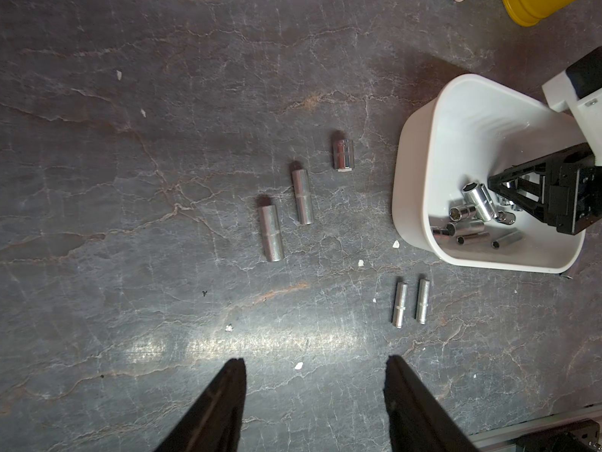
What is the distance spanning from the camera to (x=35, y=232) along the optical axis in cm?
19.3

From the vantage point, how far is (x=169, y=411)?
0.735ft

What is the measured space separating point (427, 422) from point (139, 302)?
8.73 inches

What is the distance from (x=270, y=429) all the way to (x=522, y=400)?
15.09 inches

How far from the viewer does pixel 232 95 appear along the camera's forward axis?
0.23 m

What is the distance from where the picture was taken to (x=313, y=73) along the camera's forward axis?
0.25m

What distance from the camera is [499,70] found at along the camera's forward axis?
1.041 ft

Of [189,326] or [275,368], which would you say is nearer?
[189,326]

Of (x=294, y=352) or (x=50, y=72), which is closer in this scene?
(x=50, y=72)

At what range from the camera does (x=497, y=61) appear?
315mm

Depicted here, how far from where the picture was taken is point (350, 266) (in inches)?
10.57

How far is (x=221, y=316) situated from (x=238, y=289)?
26 mm

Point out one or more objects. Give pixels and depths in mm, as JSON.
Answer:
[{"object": "storage box", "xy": [473, 124], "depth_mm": 290}]

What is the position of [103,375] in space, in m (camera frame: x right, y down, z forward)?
(-0.154, 0.110, 0.209)

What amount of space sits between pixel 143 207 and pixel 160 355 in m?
0.12

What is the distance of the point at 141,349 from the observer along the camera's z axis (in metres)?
0.22

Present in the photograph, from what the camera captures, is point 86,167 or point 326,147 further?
point 326,147

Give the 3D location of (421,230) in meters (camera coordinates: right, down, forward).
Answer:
(0.109, 0.004, 0.223)
